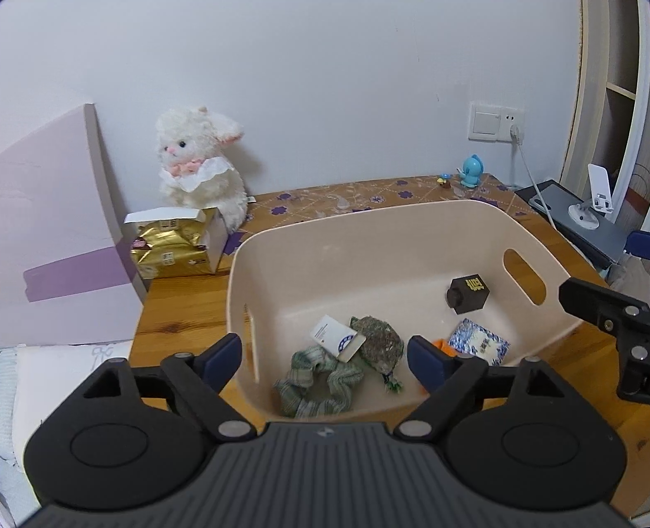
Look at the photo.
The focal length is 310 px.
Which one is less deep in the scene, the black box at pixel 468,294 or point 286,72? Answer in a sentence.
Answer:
Between point 286,72 and the black box at pixel 468,294, the nearer to the camera turns out to be the black box at pixel 468,294.
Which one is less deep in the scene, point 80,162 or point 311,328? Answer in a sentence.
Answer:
Between point 311,328 and point 80,162, the nearer to the camera turns out to be point 311,328.
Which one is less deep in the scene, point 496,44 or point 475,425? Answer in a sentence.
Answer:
Between point 475,425 and point 496,44, the nearer to the camera turns out to be point 475,425.
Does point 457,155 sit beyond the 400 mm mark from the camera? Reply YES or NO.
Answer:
YES.
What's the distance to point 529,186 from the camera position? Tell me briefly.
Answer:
Point 529,186 appears at a camera distance of 721 mm.
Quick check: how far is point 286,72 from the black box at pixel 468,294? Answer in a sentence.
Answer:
The distance from point 286,72 to the black box at pixel 468,294 is 469 mm.
